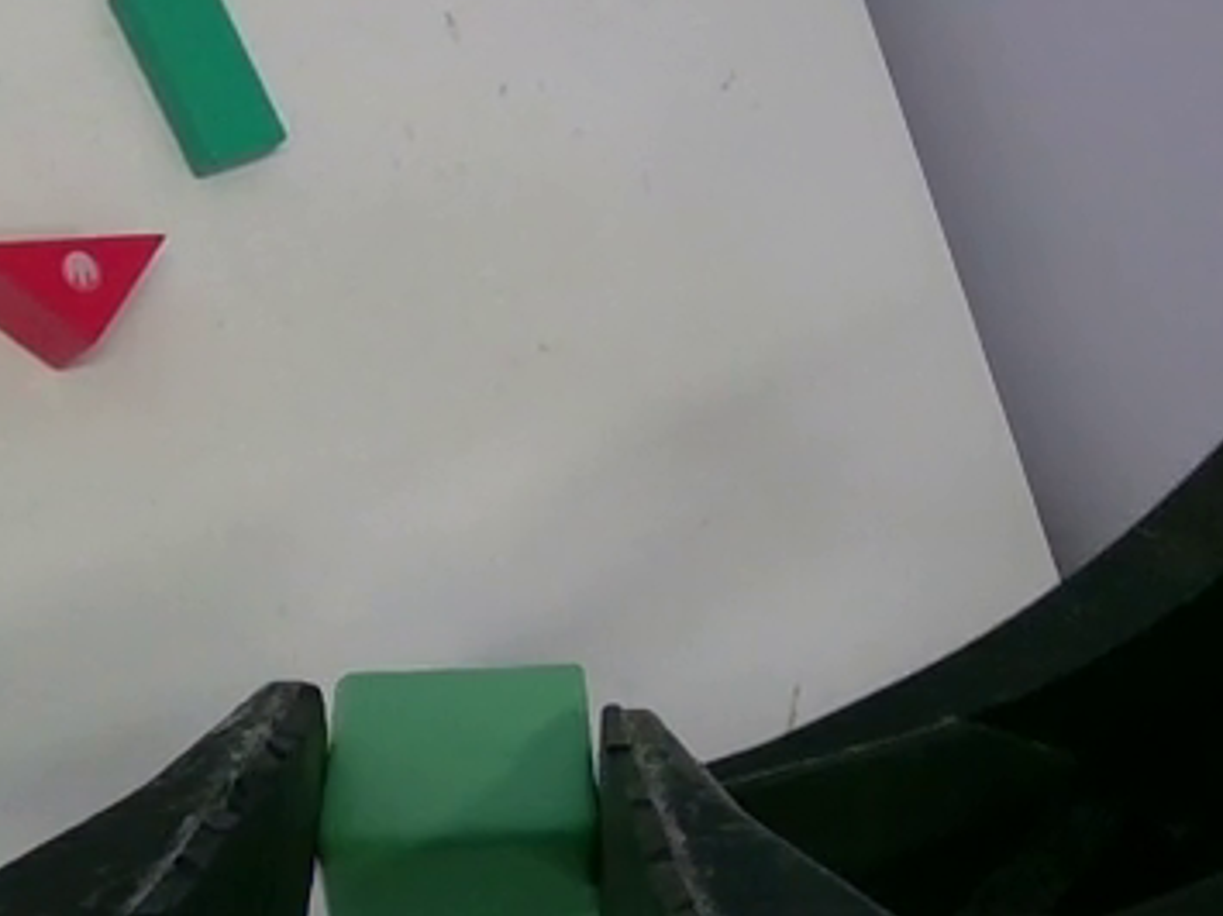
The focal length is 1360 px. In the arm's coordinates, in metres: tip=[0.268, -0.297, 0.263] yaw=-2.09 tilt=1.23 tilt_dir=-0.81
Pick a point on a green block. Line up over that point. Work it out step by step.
Green block: pixel (459, 769)
Where the gripper would land: (440, 731)
Gap right in the image ≈ 0.000 m
Gap up in the image ≈ -0.004 m
Image right, in the arm's axes = (cos(yaw), sin(yaw)) = (cos(-2.09), sin(-2.09)) = (-0.496, -0.868)
Image up, in the arm's axes = (-sin(yaw), cos(yaw)) = (0.868, -0.496)
Move = gap right · image right + gap up · image up = 0.000 · (-0.496, -0.868) + (-0.004) · (0.868, -0.496) = (-0.003, 0.002) m
Target = tip + move = (0.268, -0.297) + (-0.003, 0.002) = (0.265, -0.295) m
Distance to move = √((-0.003)² + 0.002²) = 0.004 m
Lined up to begin with (within 0.02 m)? 0.004 < 0.02, so yes
